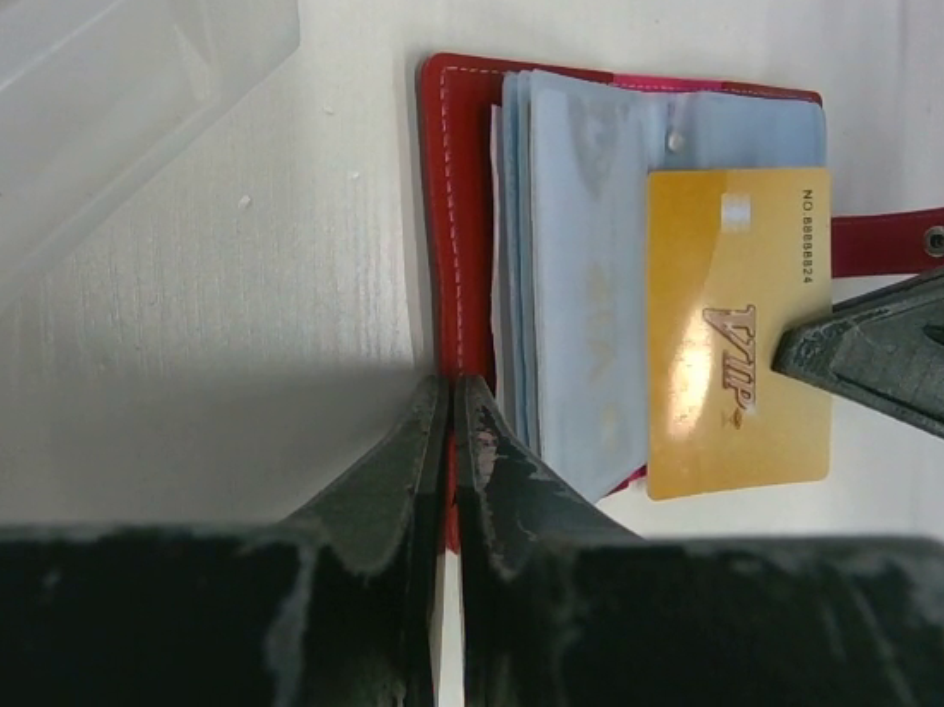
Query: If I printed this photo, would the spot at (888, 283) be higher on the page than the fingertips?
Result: Yes.
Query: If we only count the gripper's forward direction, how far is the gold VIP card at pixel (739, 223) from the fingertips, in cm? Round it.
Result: I'd say 5cm.
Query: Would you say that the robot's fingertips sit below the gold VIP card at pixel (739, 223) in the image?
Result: Yes.
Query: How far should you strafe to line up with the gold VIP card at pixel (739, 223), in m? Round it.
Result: 0.07m right, more or less.
